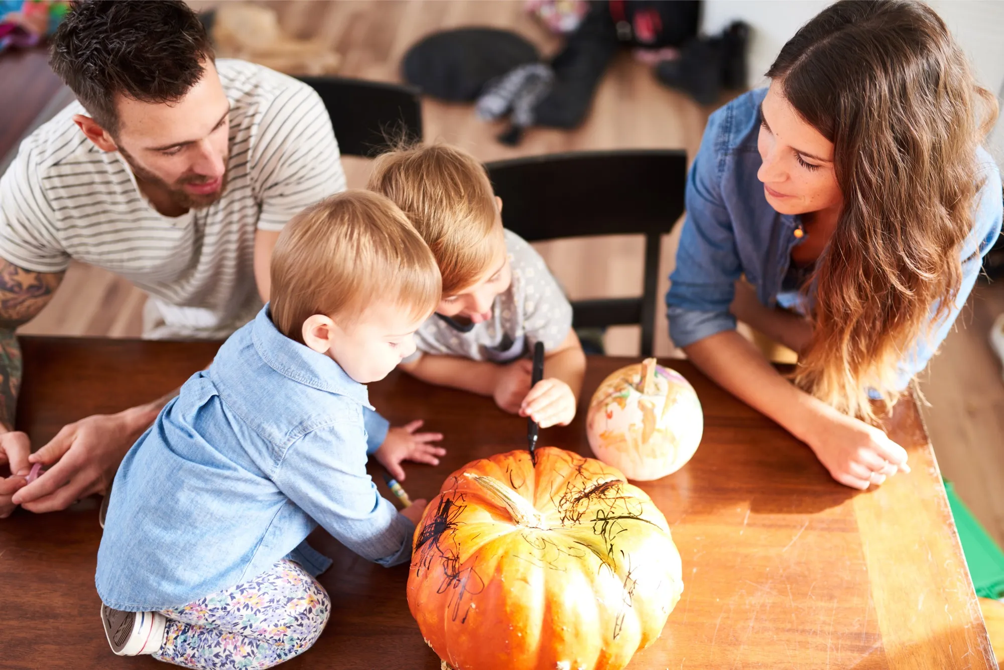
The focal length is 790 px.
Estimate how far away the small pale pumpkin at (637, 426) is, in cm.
103.1
